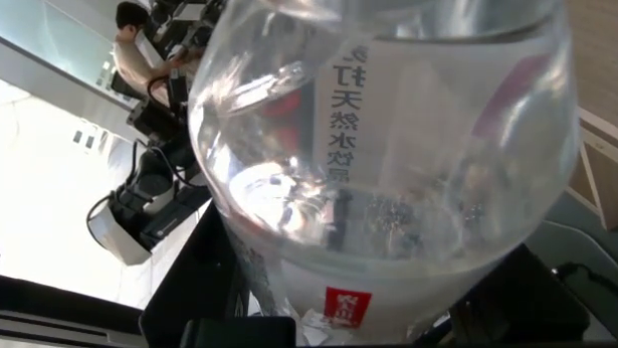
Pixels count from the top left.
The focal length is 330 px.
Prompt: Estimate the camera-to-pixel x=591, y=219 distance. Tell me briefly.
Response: Along the camera's viewing axis, pixel x=591, y=219 is 0.911 metres out.

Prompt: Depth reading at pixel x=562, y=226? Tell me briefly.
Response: The range from the camera to pixel x=562, y=226 is 0.957 metres.

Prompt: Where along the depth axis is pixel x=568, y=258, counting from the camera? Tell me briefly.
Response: Pixel x=568, y=258 sits 0.916 metres from the camera.

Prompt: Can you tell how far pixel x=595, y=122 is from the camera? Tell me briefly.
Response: The camera sees pixel x=595, y=122 at a depth of 0.414 metres.

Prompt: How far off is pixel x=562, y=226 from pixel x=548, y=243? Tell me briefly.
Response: Between pixel x=548, y=243 and pixel x=562, y=226, the distance is 0.064 metres.

